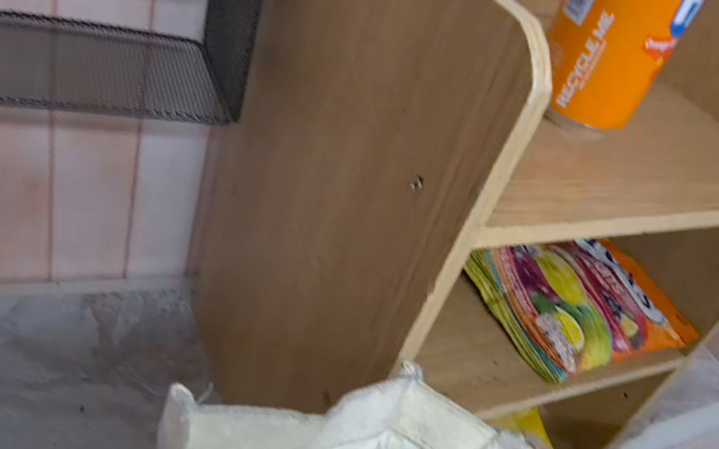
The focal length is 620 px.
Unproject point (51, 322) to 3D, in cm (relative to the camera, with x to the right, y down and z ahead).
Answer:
(-28.0, 8.3, 54.9)

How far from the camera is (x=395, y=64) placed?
0.298m

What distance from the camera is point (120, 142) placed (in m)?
0.551

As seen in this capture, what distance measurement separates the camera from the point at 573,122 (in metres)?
0.370

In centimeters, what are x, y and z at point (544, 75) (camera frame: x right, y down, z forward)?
(6.6, -5.0, 22.9)

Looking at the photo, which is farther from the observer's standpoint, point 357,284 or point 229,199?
point 229,199

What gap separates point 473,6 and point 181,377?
41.9cm

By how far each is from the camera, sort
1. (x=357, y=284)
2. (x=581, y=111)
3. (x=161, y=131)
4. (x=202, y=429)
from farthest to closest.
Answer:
(x=161, y=131) → (x=581, y=111) → (x=357, y=284) → (x=202, y=429)

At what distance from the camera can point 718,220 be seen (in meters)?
0.372

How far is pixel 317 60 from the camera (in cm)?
36.8

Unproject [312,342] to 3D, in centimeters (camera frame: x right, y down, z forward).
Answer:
(-3.1, 6.9, 38.7)

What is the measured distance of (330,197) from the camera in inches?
14.23

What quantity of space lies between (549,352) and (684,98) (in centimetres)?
22.3

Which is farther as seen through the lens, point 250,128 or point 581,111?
point 250,128

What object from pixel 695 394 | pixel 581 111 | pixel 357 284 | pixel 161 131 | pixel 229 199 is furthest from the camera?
pixel 695 394

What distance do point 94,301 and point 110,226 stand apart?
7.0 cm

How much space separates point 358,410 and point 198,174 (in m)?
0.380

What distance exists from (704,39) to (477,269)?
0.239 meters

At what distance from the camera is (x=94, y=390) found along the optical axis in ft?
1.690

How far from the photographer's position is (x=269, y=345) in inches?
17.78

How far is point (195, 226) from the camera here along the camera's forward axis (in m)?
0.640

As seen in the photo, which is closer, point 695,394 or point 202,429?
point 202,429

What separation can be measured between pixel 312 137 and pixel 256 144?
0.314 feet
